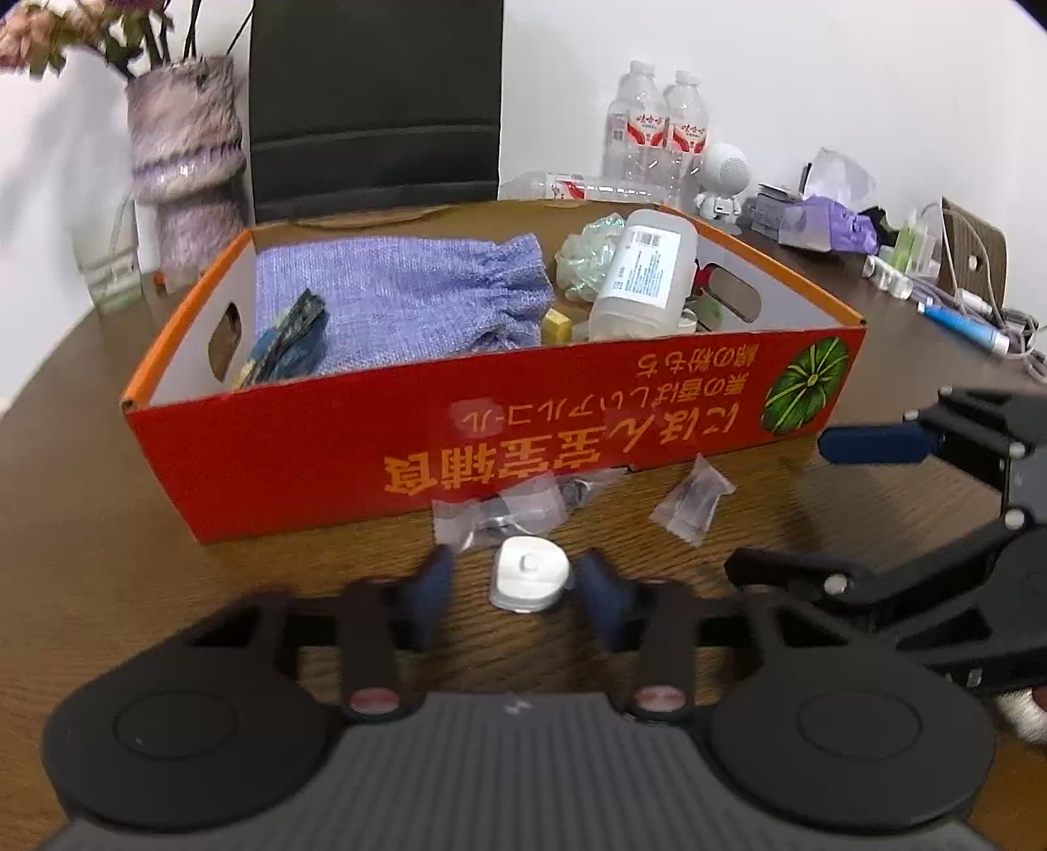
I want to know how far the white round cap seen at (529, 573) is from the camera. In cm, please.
16.3 cm or so.
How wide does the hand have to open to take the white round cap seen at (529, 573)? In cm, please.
Approximately 2.6 cm.
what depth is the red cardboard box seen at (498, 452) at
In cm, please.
It's about 18.2 cm away.
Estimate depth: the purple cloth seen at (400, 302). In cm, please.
Roughly 22.1 cm from the viewpoint.
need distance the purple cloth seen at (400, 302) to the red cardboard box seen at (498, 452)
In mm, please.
Close to 94 mm.
